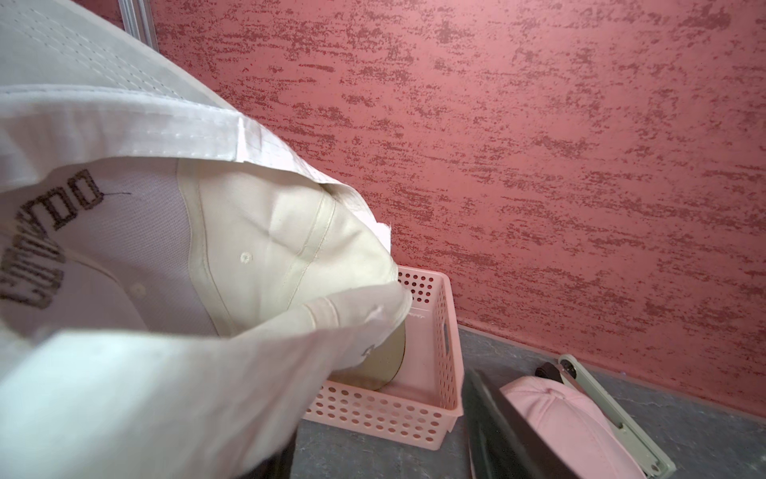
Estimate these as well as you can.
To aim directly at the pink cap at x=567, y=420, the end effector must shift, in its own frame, down.
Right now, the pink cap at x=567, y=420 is 27 cm from the gripper tips.
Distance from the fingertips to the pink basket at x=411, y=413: 24 cm.
